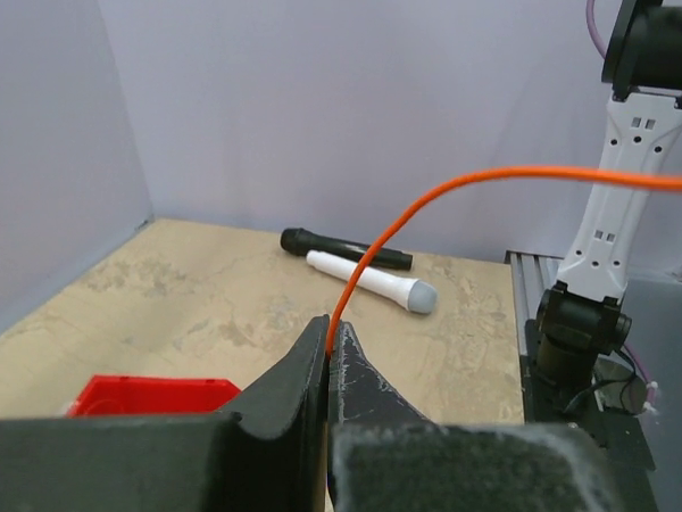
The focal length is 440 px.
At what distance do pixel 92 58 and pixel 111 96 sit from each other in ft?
0.225

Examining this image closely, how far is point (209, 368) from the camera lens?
1.872 feet

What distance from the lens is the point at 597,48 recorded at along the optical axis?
1.839 ft

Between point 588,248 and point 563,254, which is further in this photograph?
point 563,254

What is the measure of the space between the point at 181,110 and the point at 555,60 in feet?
2.094

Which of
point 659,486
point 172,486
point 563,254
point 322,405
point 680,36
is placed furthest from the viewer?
point 563,254

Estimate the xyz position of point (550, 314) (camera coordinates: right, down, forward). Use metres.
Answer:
(0.226, 0.063, 0.468)

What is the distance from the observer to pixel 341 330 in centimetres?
13.1

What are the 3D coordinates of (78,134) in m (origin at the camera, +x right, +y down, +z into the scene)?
(-0.442, -0.204, 0.757)

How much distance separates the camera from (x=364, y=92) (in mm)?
719

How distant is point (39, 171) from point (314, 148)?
43.5 centimetres

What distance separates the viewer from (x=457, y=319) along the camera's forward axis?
645mm

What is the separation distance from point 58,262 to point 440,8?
72.4 centimetres

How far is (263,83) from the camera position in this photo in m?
0.760

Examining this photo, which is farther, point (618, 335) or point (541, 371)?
point (541, 371)

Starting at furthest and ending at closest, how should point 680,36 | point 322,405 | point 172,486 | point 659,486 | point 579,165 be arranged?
point 579,165
point 659,486
point 680,36
point 322,405
point 172,486

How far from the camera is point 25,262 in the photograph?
27.24 inches

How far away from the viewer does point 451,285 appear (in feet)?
2.361

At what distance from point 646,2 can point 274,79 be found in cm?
54.7

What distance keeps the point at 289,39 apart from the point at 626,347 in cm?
67.4

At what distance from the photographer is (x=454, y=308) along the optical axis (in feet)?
2.186

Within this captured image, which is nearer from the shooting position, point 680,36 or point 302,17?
point 680,36

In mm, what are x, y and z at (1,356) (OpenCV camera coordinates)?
(-446, 132, 592)
